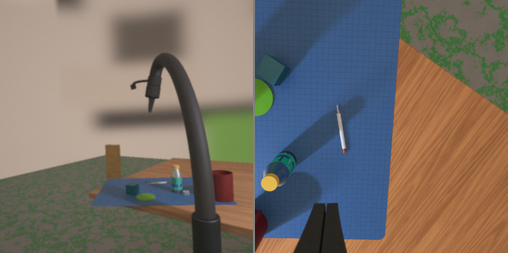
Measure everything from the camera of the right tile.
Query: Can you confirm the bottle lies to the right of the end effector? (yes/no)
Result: No
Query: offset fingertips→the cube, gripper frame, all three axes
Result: It needs 131 mm left, 38 mm up and 356 mm forward.
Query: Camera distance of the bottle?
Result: 438 mm.
